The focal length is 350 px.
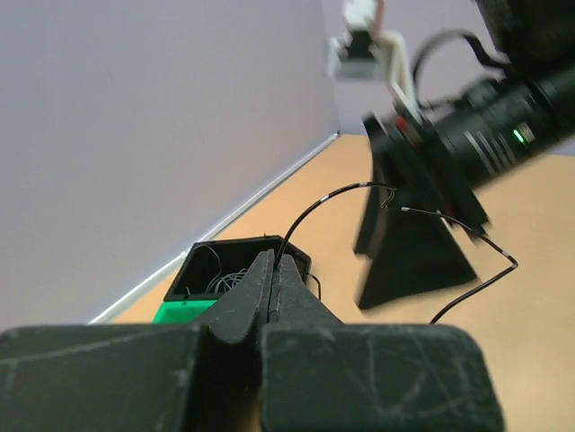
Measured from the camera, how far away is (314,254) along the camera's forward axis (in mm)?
586

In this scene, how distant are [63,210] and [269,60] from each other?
1.594 ft

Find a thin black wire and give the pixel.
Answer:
(308,210)

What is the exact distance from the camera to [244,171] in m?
0.761

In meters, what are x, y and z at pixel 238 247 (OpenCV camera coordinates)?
(-0.076, 0.039, 0.519)

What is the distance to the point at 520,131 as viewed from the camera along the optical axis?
0.194 m

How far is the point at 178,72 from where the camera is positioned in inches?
23.33

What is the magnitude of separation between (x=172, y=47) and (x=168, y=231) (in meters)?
0.318

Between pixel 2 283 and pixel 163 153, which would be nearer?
pixel 2 283

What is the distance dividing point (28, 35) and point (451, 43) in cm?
70.4

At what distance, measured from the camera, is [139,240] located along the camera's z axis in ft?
2.016

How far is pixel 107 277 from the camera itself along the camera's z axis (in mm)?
587

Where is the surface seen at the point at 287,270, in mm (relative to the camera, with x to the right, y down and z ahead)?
(-1, 16, 118)

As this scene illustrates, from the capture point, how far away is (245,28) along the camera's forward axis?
2.206 ft

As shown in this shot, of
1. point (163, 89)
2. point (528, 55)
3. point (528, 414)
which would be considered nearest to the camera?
point (528, 55)

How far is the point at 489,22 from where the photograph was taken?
178 millimetres

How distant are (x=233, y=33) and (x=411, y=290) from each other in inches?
24.08

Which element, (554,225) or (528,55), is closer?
(528,55)
